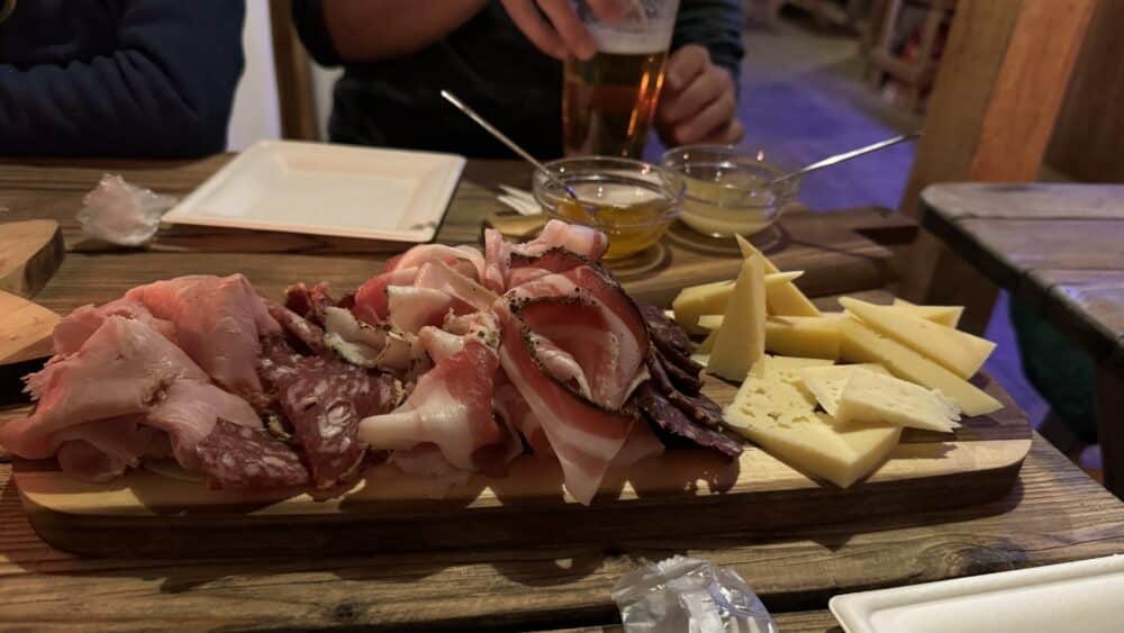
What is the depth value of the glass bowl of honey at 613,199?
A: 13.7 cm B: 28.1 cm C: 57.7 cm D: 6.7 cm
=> C
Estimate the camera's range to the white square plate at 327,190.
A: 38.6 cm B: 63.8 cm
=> B
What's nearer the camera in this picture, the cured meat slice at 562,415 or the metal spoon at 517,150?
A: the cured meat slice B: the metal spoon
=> A
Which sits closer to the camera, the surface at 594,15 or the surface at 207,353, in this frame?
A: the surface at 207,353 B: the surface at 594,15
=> A
